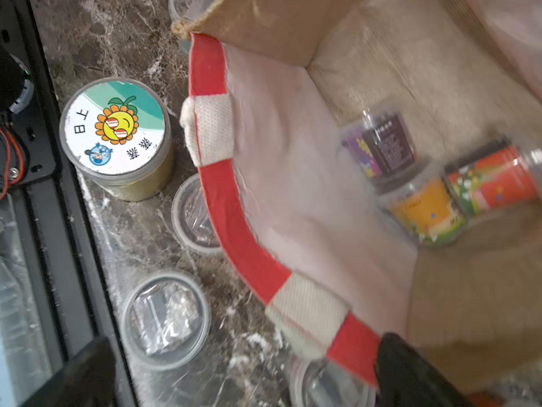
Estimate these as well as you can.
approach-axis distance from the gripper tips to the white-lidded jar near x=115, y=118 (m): 0.17
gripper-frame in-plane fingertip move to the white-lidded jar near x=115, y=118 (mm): 106 to the left, 24 up
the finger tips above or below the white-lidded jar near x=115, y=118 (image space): below
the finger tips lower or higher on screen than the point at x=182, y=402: higher
